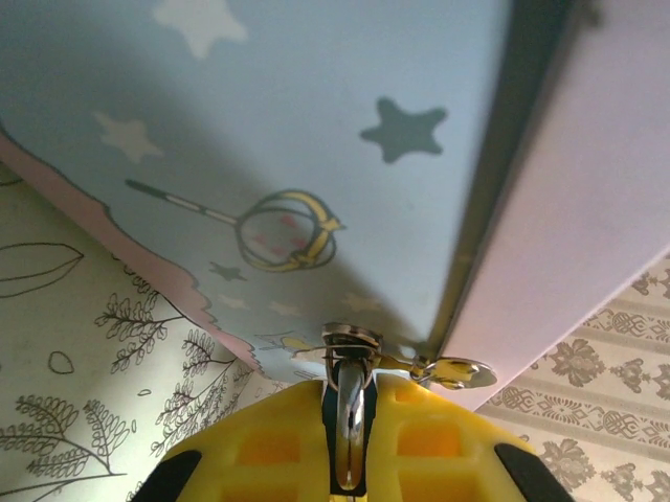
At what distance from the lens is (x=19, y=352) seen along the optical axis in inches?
2.61

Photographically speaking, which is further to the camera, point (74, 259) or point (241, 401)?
point (241, 401)

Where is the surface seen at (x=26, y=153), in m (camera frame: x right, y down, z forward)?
(-0.039, -0.012, 0.050)

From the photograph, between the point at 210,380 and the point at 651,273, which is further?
the point at 651,273

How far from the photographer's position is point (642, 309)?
1.929 ft

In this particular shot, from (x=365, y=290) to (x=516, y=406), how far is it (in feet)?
2.038

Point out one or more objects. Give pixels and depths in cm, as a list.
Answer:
- thin silvery key (351, 429): 6.9 cm

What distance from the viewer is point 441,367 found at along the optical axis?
8.4 cm

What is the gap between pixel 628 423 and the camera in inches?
21.94

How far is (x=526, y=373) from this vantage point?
0.595 metres

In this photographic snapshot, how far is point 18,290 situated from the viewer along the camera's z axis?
64 millimetres

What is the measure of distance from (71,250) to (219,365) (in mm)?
75

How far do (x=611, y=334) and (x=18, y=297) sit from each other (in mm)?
698

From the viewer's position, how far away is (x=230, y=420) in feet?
0.238

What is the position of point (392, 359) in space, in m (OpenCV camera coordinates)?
(0.011, 0.023, 0.086)

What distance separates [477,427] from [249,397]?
120mm

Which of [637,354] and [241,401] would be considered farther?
[637,354]

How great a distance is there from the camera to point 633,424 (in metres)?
0.556
